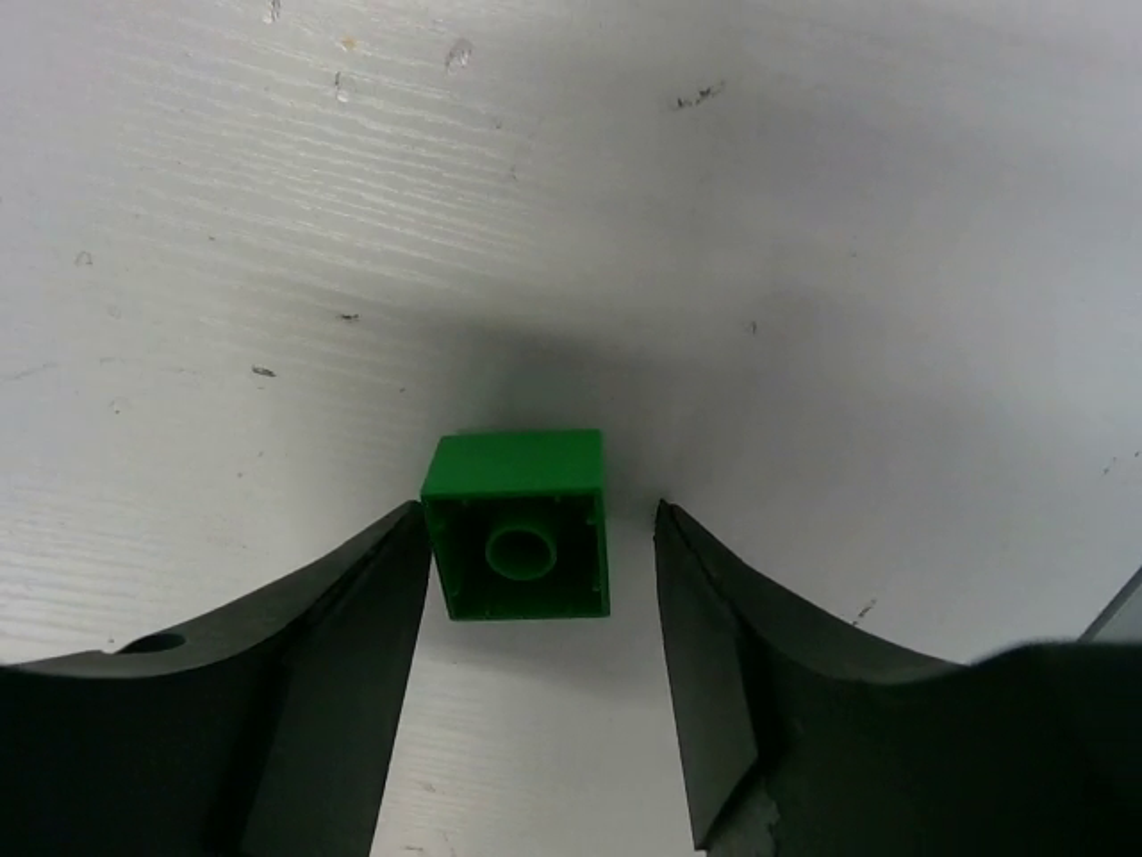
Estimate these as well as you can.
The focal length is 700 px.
Operator: I need the width of the green lego at [513, 499]. (Unit: mm) Answer in JSON.
Robot: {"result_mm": 31}
